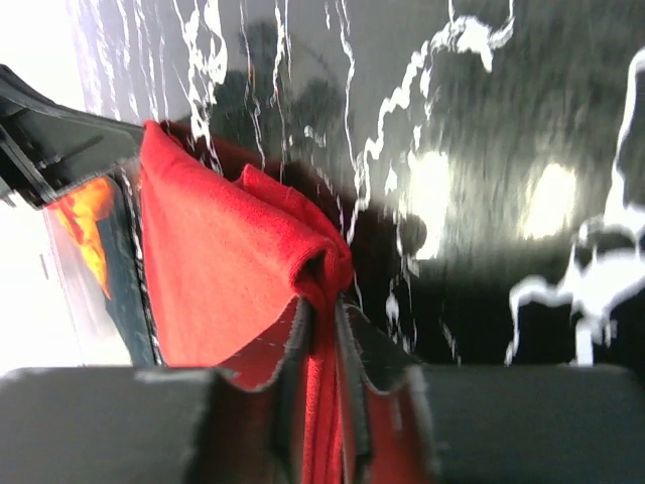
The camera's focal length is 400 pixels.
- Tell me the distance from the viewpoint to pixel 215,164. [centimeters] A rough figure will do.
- 23 centimeters
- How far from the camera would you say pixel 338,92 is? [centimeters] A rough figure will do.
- 13 centimeters
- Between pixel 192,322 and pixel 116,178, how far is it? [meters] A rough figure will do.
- 0.33 meters
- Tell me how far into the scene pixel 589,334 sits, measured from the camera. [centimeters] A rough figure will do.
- 8 centimeters
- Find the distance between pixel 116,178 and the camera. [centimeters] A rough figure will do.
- 50 centimeters
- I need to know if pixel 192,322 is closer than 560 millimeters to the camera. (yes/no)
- yes
